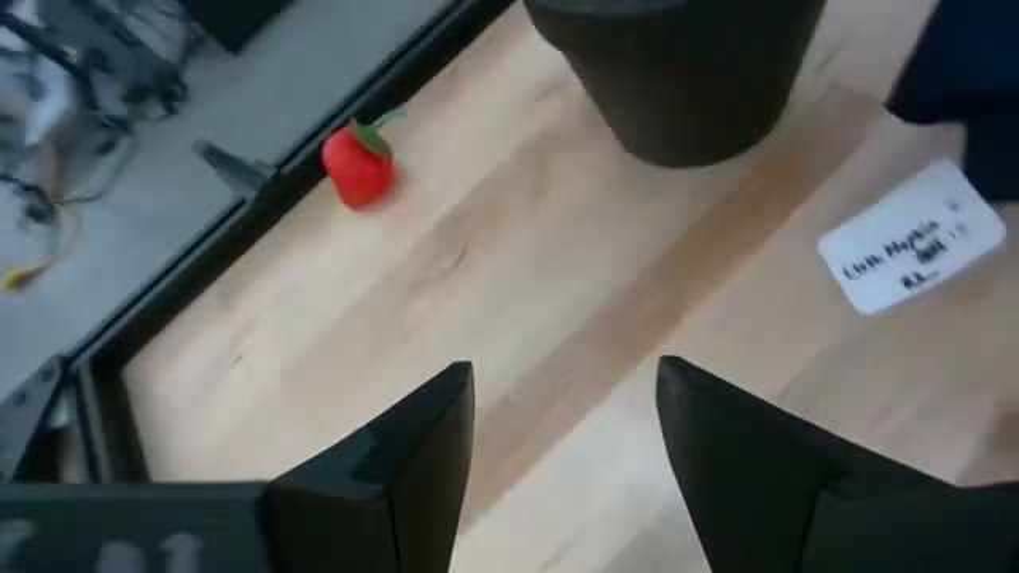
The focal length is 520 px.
How wide does the red strawberry measure?
Options: 2 centimeters | 4 centimeters
Answer: 4 centimeters
What's the z-distance of the red strawberry from the camera?
Options: 53 centimeters | 102 centimeters | 15 centimeters | 28 centimeters
Answer: 28 centimeters
